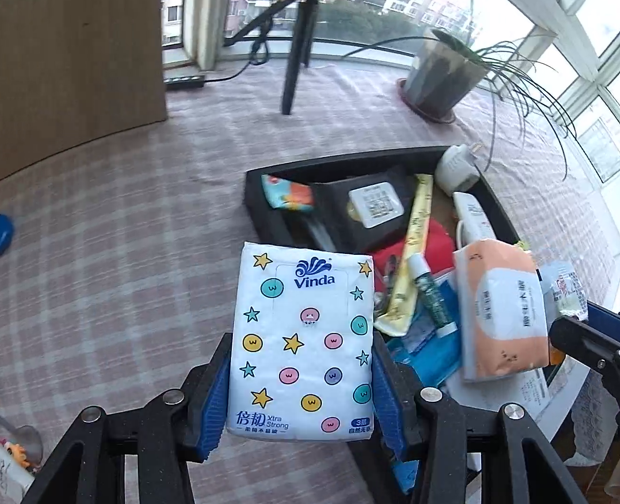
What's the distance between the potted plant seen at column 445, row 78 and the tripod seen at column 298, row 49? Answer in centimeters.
23.8 centimeters

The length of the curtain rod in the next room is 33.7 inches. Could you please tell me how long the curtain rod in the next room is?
The curtain rod in the next room is 33.7 inches long.

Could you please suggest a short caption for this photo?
Gripper holding a tissue pack near a filled container

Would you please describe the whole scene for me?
A gripper with black and blue fingers holds a patterned white pack above a table covered with a checked cloth. Beside it is a dark container filled with assorted packets and small items. A potted plant with long, thin leaves stands near the windows in the background.

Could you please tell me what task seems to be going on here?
A gripper seems to be moving a pack of tissues into or out of a container of assorted items.

